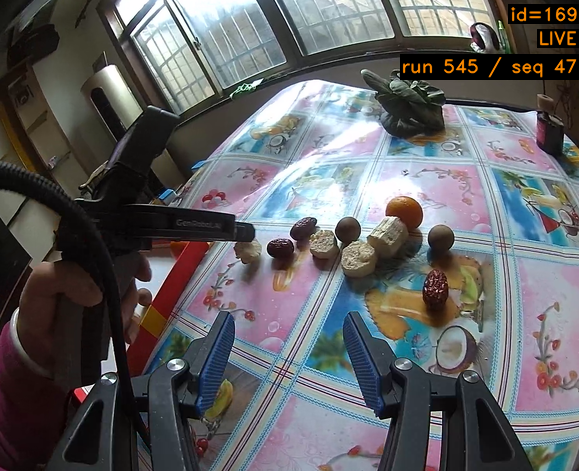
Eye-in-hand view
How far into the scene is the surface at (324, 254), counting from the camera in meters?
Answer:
~0.209 metres
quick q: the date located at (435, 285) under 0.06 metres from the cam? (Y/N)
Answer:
N
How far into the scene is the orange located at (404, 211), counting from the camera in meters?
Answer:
~0.185 metres
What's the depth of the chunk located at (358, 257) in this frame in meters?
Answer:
~0.182 metres
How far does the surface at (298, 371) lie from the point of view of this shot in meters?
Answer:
~0.147 metres
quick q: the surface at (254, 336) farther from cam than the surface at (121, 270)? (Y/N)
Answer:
Y
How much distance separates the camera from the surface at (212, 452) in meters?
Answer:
~0.112 metres
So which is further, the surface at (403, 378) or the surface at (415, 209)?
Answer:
the surface at (415, 209)
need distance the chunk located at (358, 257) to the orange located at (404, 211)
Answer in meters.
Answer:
~0.057 metres
